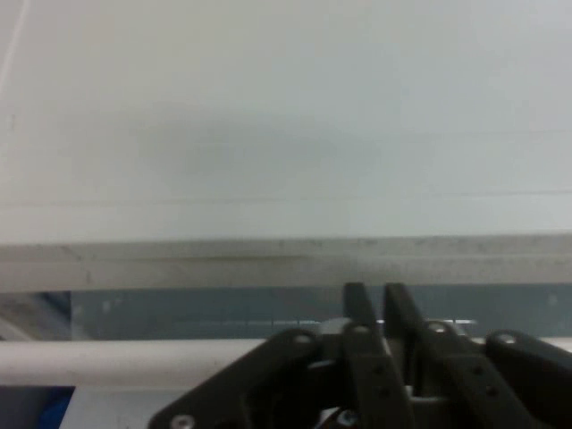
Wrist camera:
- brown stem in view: No.
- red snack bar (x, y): Not in view.
